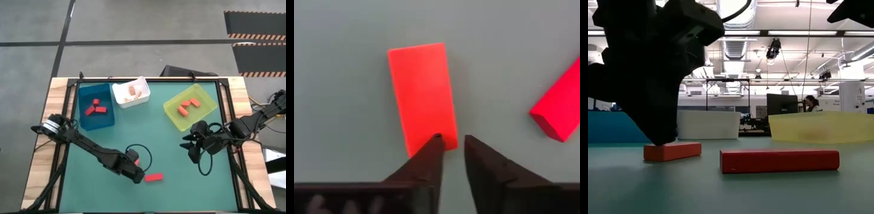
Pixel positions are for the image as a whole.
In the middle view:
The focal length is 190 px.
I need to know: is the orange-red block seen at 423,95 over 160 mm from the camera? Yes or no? No
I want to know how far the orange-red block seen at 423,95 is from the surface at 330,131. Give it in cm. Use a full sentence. Taking depth into account, the orange-red block seen at 423,95 and the surface at 330,131 are 6.0 cm apart.
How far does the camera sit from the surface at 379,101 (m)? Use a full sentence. From the viewpoint of this photo, the surface at 379,101 is 0.118 m away.
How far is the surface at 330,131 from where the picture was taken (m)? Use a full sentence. The surface at 330,131 appears at a camera distance of 0.113 m.
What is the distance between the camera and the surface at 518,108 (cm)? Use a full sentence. The depth of the surface at 518,108 is 14.3 cm.
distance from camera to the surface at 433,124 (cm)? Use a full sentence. The distance from the camera to the surface at 433,124 is 11.1 cm.
